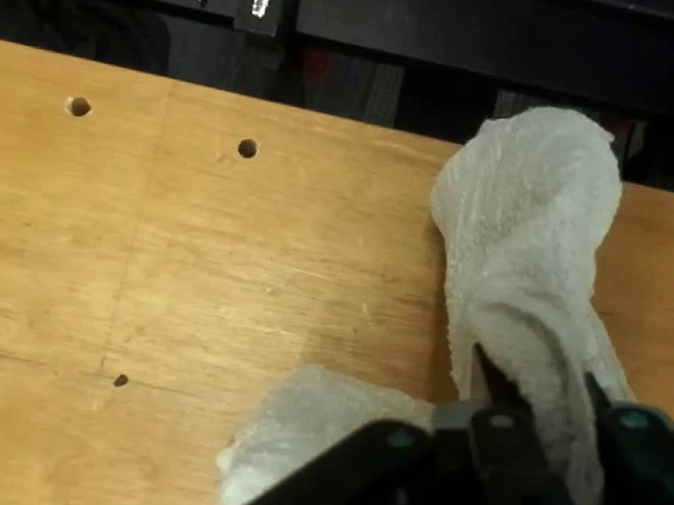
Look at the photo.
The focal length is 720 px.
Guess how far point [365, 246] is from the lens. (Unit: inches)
13.4in
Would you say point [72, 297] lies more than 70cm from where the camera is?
no
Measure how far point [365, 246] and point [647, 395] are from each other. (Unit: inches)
5.9in
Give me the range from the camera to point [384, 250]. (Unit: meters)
0.339m
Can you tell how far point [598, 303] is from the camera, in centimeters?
33.2cm
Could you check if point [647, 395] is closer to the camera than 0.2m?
no
